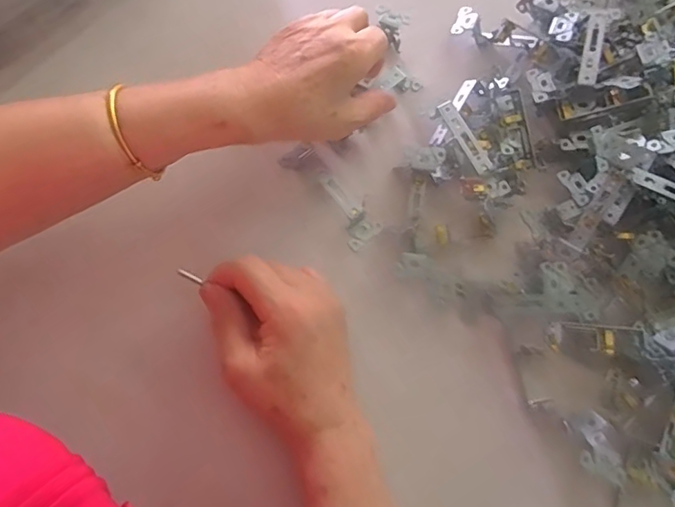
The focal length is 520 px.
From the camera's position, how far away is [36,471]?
0.261 metres

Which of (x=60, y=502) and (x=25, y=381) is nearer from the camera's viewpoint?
(x=60, y=502)

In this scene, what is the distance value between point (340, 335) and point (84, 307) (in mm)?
212

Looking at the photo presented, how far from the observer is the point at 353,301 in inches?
16.54

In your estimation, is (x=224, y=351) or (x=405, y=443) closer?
(x=224, y=351)

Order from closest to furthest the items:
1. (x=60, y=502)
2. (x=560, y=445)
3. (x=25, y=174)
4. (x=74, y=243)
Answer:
(x=60, y=502), (x=25, y=174), (x=560, y=445), (x=74, y=243)

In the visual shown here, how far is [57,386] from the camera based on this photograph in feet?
1.329

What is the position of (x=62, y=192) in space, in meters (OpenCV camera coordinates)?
(-0.178, -0.040, 0.337)

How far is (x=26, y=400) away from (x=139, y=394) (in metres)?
0.078

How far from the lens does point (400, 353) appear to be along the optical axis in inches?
16.18

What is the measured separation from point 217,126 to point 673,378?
1.212 feet

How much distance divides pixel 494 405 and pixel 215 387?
214mm

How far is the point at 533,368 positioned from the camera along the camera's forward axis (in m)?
0.396

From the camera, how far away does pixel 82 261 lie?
1.400 ft

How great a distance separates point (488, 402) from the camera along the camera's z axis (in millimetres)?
396

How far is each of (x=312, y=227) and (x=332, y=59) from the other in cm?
14.1

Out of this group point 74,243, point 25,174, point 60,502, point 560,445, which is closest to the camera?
point 60,502

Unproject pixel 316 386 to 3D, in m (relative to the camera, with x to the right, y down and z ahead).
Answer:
(-0.013, 0.084, 0.336)

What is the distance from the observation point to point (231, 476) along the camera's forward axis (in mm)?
397

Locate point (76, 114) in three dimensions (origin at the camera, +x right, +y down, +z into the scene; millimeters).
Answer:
(-161, -86, 318)

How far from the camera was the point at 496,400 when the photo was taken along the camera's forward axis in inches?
15.52
